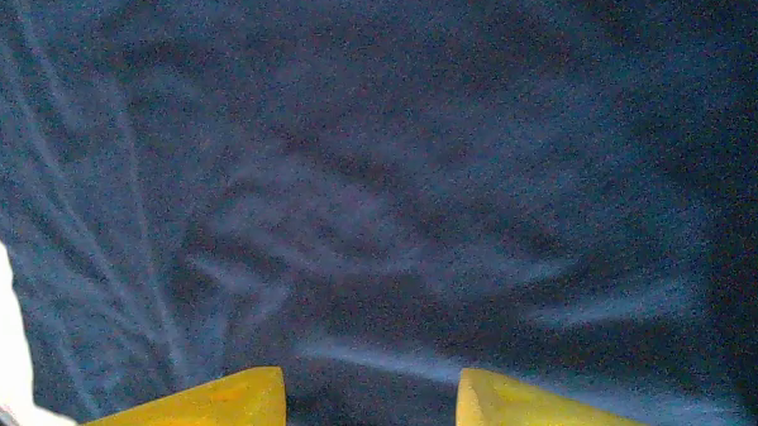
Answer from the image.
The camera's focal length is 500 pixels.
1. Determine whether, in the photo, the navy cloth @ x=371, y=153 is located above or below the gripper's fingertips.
Above.
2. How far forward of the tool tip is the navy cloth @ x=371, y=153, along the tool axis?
69 millimetres.
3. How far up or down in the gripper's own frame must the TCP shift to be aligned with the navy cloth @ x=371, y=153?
Up 23 millimetres.
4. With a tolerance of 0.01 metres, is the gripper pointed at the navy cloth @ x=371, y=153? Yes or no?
No.
